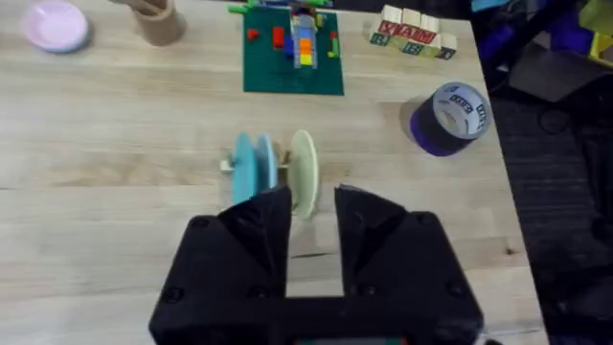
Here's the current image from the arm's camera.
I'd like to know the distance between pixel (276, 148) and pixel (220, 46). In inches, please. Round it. about 7 inches
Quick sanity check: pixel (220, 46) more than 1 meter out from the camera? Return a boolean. false
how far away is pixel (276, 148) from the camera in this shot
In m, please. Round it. about 0.52 meters
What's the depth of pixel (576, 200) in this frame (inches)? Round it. about 66 inches
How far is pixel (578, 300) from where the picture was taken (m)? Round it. about 1.03 meters
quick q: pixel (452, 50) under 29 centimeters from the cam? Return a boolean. false
